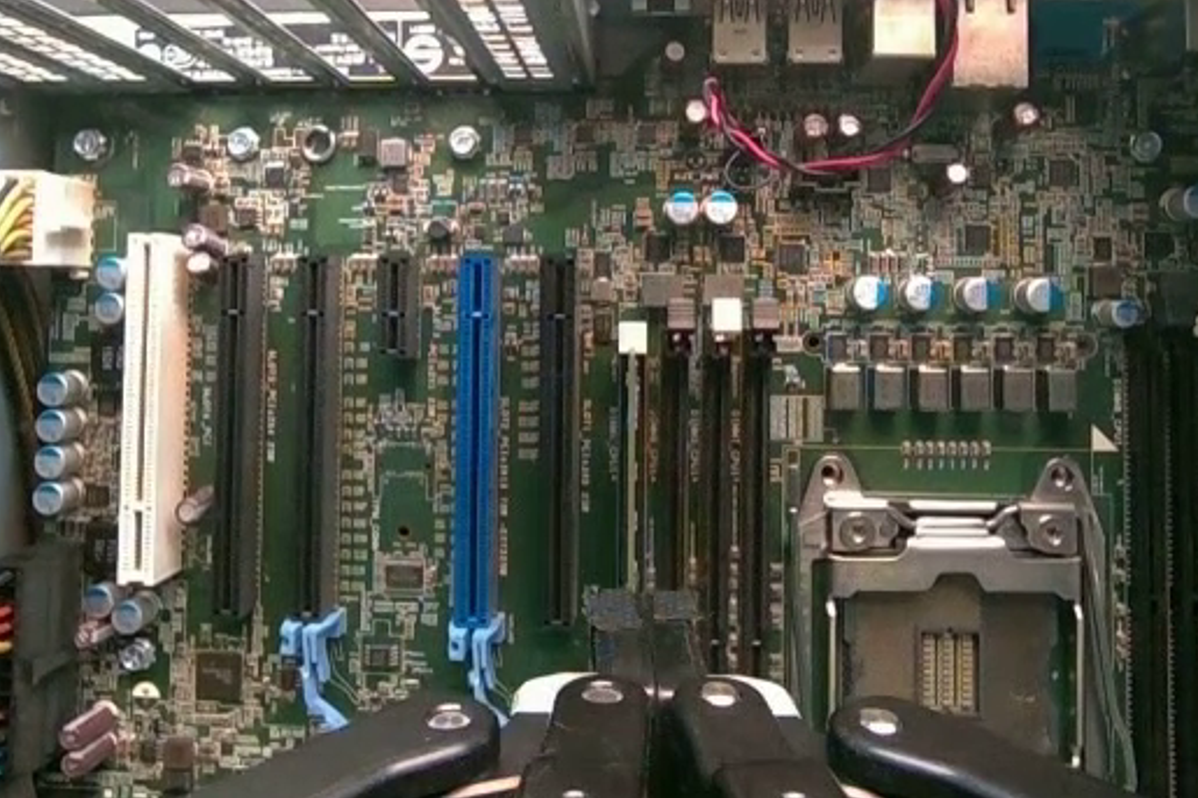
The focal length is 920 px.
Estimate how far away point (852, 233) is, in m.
0.231
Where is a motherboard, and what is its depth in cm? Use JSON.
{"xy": [531, 359], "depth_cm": 23.4}
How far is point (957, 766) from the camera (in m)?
0.080
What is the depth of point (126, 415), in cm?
22.2
